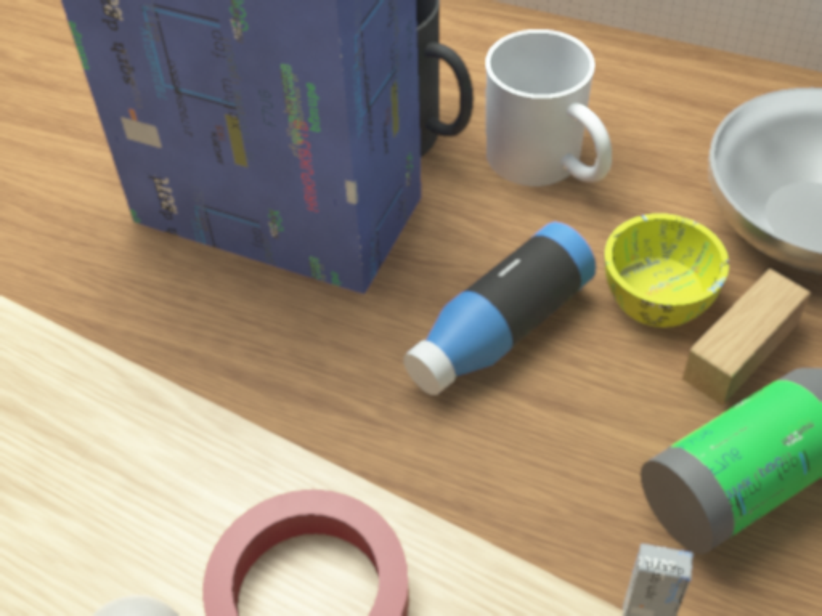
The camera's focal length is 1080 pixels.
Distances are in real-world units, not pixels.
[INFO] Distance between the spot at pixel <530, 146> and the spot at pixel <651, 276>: 0.121 metres
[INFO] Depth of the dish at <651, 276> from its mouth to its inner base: 0.030 metres
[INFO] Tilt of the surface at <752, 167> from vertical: 60 degrees
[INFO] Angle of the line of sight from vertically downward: 39 degrees
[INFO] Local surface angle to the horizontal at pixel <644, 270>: 0 degrees
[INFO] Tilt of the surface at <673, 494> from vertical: 0 degrees
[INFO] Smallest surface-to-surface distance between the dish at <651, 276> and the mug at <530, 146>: 0.041 metres
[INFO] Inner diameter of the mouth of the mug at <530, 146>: 0.068 metres
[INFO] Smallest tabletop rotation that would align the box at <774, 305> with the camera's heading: 46 degrees
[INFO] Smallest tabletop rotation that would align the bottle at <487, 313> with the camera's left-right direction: 45 degrees
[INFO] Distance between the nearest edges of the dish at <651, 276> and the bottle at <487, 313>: 0.005 metres
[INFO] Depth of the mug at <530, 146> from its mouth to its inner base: 0.080 metres
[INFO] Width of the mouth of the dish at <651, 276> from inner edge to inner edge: 0.068 metres
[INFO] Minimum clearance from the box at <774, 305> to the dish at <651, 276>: 0.013 metres
